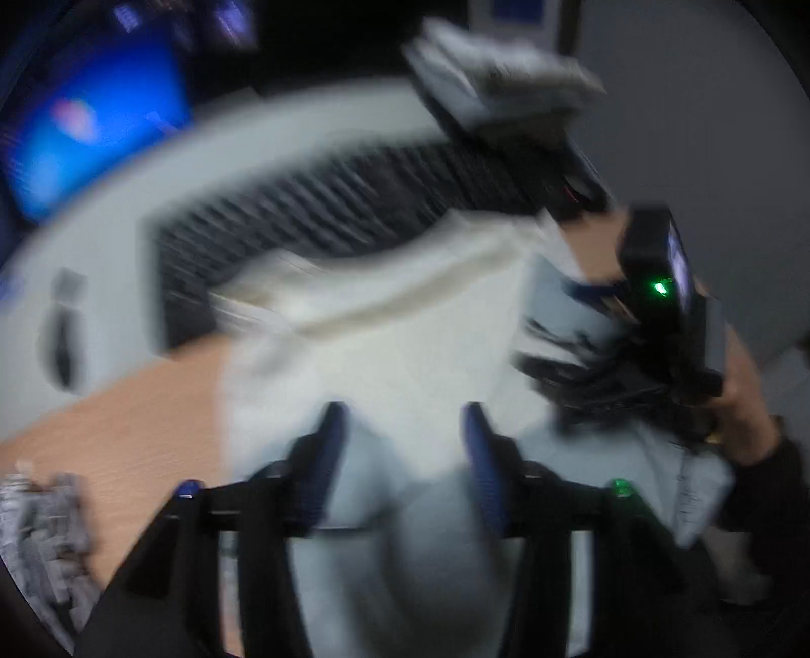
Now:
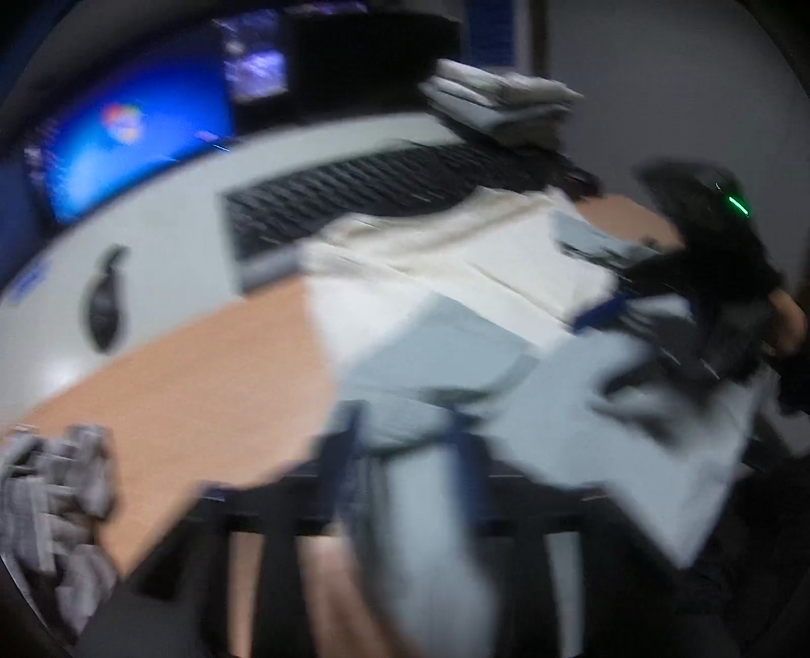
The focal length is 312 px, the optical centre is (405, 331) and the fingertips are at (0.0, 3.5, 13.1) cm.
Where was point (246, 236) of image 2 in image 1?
[172, 280]
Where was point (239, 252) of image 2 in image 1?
[166, 300]
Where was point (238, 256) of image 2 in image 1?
[165, 306]
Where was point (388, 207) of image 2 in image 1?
[327, 244]
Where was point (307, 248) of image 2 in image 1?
[225, 305]
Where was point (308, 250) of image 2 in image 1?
[226, 308]
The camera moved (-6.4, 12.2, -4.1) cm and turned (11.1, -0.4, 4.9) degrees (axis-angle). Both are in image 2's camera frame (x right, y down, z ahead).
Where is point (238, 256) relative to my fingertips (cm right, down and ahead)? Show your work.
Same point in image 1: (165, 306)
Lens distortion: too large to triangulate
Depth: about 27.9 cm
Right of the camera: about -17.1 cm
Down from the camera: about -7.7 cm
Offset = (right, down, depth) - fingertips = (-17.1, -7.7, 27.9) - (0.0, 3.5, 13.1) = (-17.1, -11.2, 14.8) cm
Between the fingers? no
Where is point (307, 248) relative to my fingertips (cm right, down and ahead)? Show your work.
Same point in image 1: (225, 305)
Lens distortion: large, but it mostly cancels out here
Corrected for the turn = (225, 305) rotated by (-11.1, 0.4, -4.9) degrees = (228, 381)
Shift in y = 381 - 248 = 133 px
Pixels from centre = 381 - 331 = 50 px
Depth = (focal length * move down - pixels from centre * move ahead) / shift = (312 * 12.2 - 50 * (-4.1)) / 133 = (3806.4 - (-205)) / 133 = 4011.4 / 133 = 30.2 cm
Right of the camera: about -10.2 cm
Down from the camera: about -8.5 cm
Offset = (right, down, depth) - fingertips = (-10.2, -8.5, 30.2) - (0.0, 3.5, 13.1) = (-10.2, -12.0, 17.1) cm
Between the fingers? no
